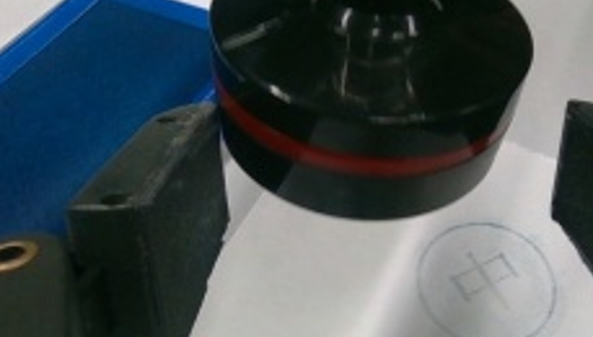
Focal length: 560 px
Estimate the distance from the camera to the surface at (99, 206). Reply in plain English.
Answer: 71 mm.
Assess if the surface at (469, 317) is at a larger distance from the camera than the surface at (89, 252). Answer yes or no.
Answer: Yes
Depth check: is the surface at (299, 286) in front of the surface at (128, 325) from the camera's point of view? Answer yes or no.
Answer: No
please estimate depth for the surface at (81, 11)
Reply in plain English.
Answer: About 228 mm from the camera.
